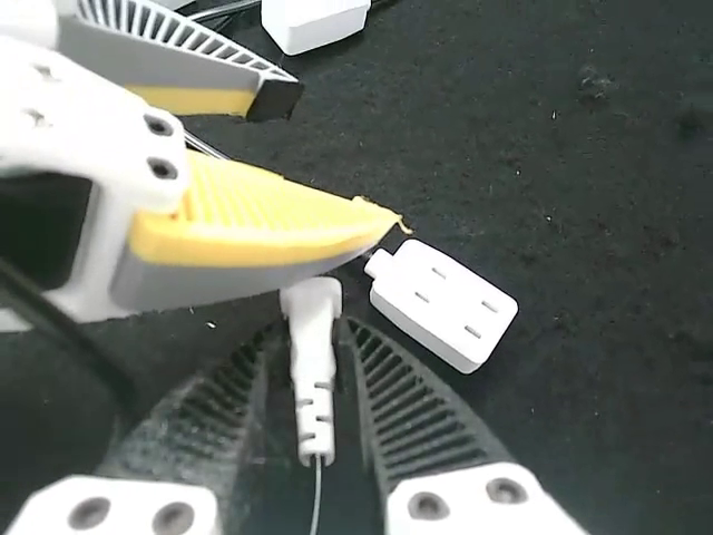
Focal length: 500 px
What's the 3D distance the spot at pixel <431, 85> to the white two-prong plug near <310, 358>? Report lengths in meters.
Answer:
approximately 0.19 m
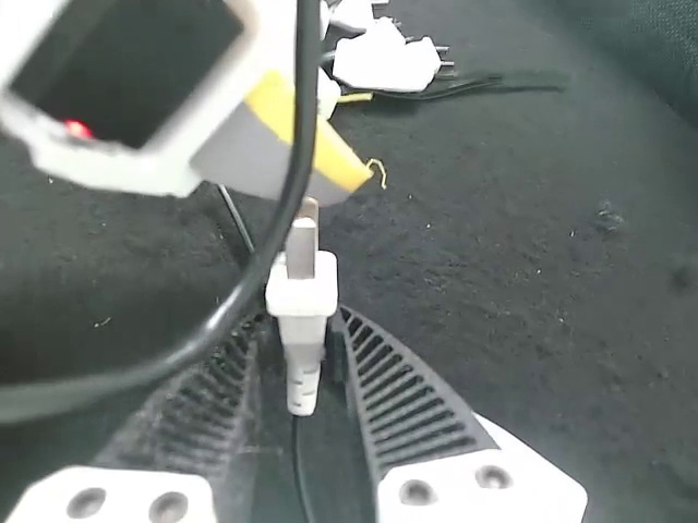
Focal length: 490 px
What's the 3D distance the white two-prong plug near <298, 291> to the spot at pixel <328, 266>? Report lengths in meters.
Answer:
approximately 0.01 m
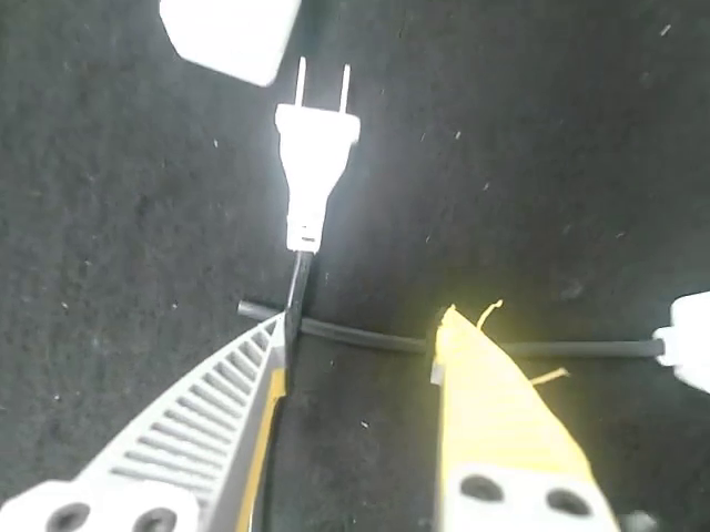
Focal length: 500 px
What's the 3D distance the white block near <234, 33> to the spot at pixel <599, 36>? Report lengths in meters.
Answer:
approximately 0.12 m
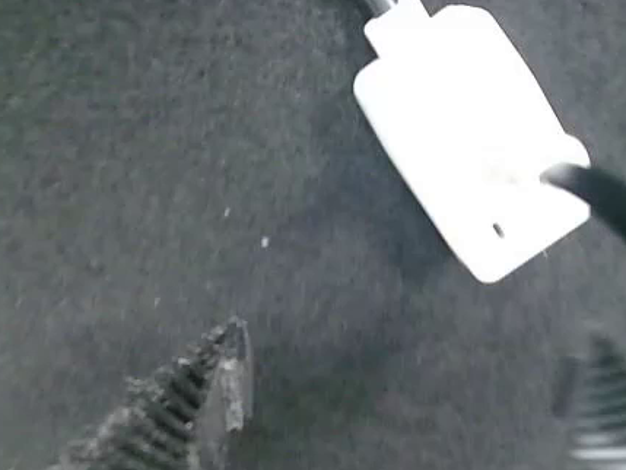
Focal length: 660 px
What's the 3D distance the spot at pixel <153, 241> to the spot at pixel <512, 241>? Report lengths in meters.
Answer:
approximately 0.08 m
